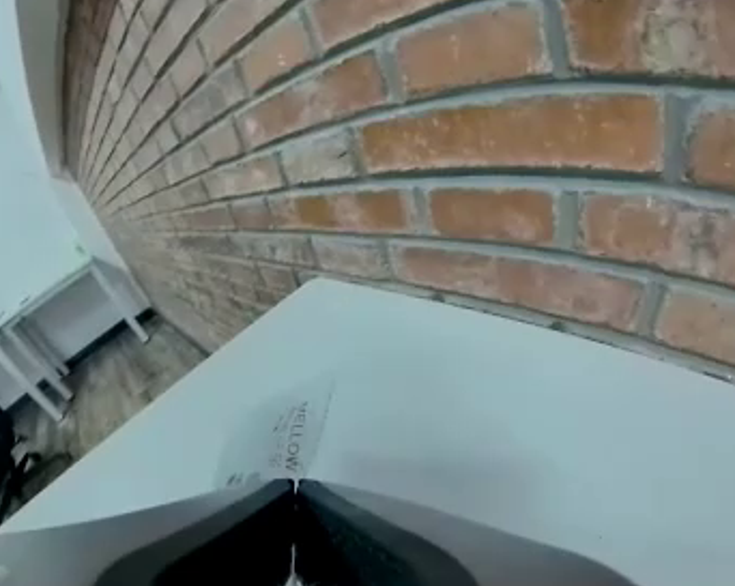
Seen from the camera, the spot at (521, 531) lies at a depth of 14.3 centimeters.
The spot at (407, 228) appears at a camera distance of 30.8 centimeters.
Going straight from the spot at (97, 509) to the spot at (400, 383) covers 28.3 centimeters.
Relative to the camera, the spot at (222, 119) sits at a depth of 37.7 centimeters.
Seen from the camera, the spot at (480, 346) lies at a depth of 26.4 centimeters.
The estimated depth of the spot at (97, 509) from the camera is 17.5 centimeters.
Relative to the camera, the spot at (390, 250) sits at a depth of 33.7 centimeters.
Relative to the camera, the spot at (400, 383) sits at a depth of 24.9 centimeters.
